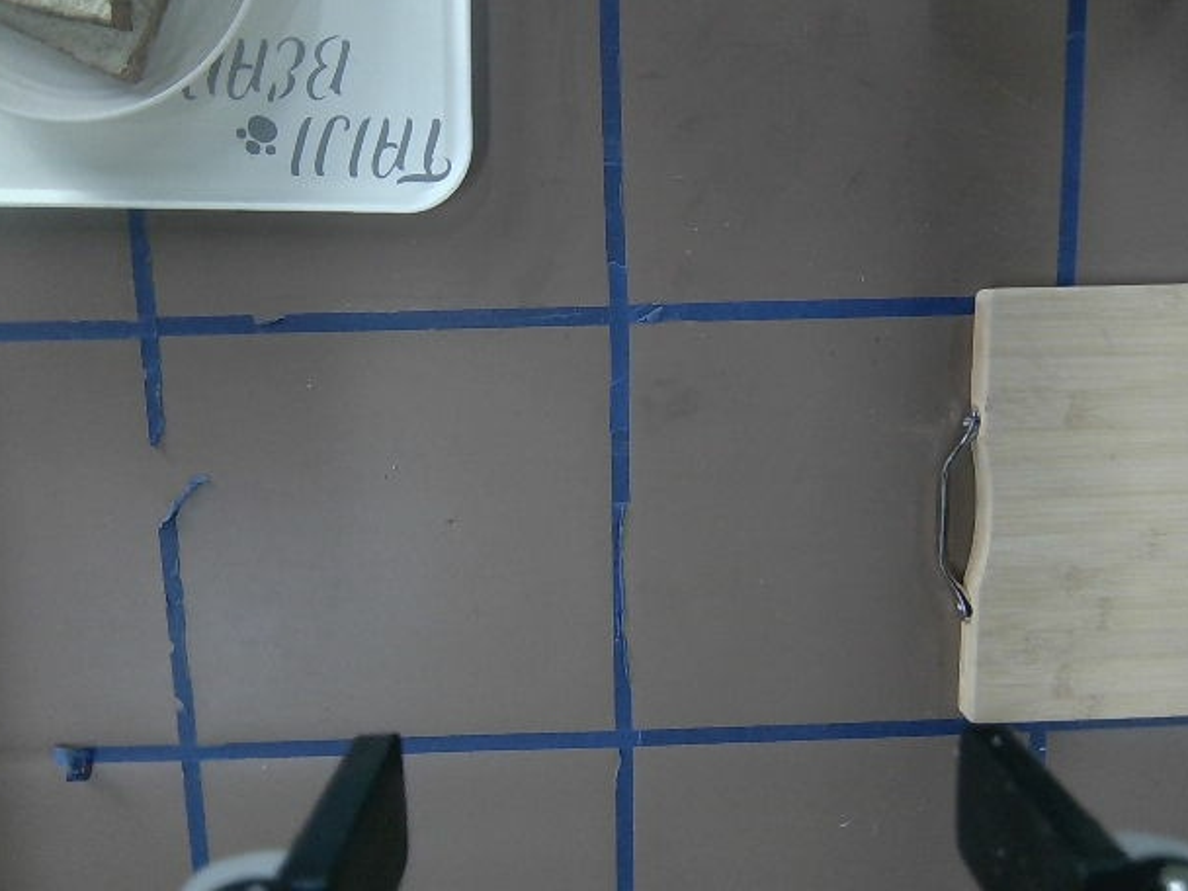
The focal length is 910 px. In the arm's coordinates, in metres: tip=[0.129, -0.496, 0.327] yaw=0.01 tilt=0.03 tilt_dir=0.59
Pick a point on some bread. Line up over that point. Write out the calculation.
Bread: at (116, 51)
Spot straight below the gripper: (616, 471)
Gap right in the picture ≈ -0.236 m
Gap up in the picture ≈ 0.213 m
Picture right, in the arm's axes = (cos(yaw), sin(yaw)) = (cos(0.01), sin(0.01)) = (1.000, 0.010)
Picture up, in the arm's axes = (-sin(yaw), cos(yaw)) = (-0.010, 1.000)
Move = gap right × picture right + gap up × picture up = -0.236 × (1.000, 0.010) + 0.213 × (-0.010, 1.000) = (-0.238, 0.211) m
Target = tip + move = (0.129, -0.496) + (-0.238, 0.211) = (-0.109, -0.285) m
Distance to move = √((-0.238)² + 0.211²) = 0.318 m
Already lined up (within 0.02 m)? 0.318 ≥ 0.02, so no
